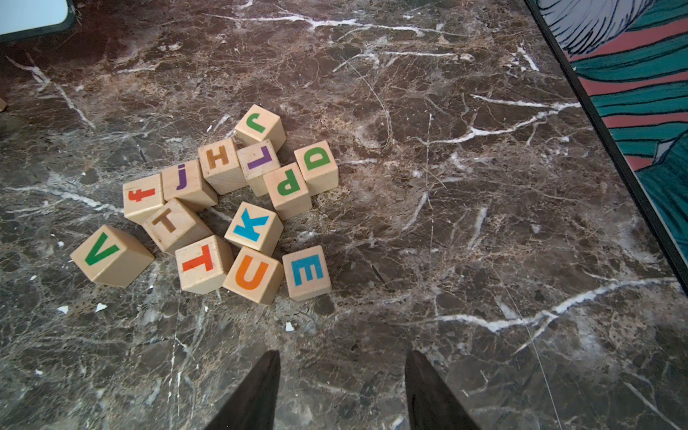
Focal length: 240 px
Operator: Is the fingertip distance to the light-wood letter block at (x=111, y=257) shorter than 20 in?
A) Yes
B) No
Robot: A
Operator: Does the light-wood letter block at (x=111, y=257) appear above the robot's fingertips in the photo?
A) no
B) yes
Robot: B
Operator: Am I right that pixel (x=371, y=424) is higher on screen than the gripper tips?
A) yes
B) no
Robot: B
